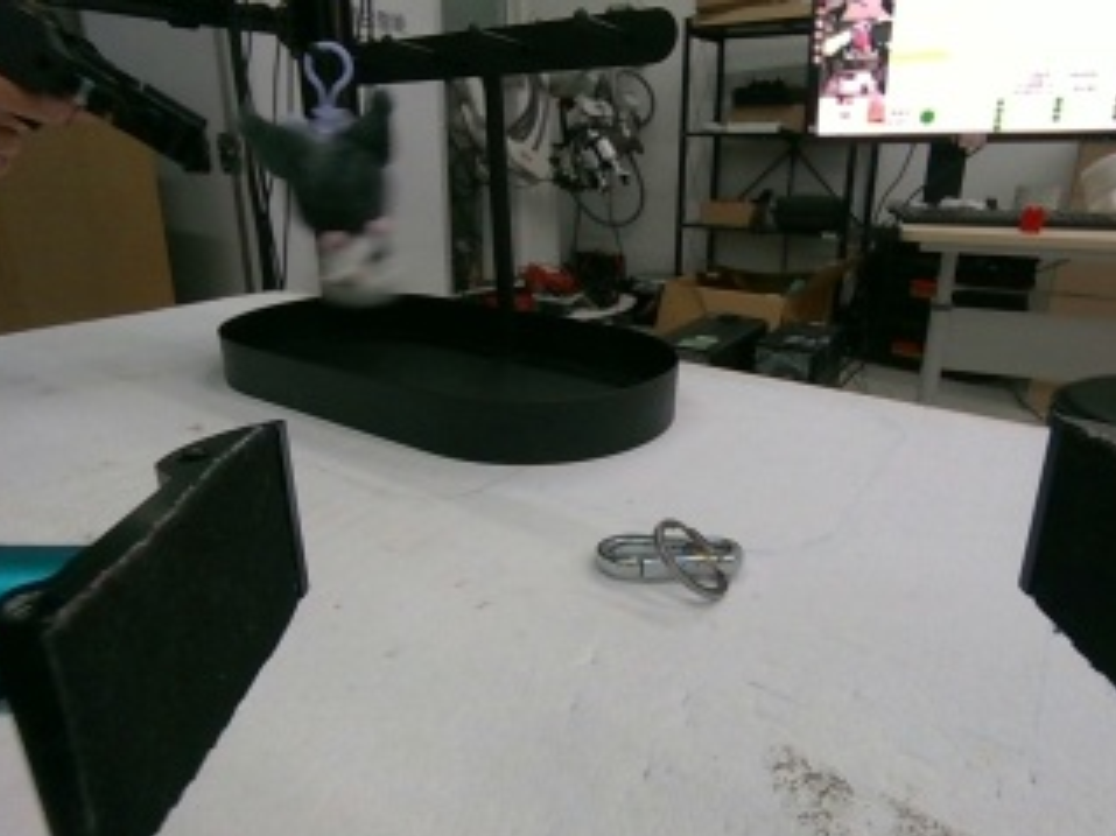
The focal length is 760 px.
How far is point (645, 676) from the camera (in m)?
0.208
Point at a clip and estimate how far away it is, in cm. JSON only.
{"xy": [669, 554], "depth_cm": 25.4}
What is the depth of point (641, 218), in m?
3.598
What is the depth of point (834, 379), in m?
1.971
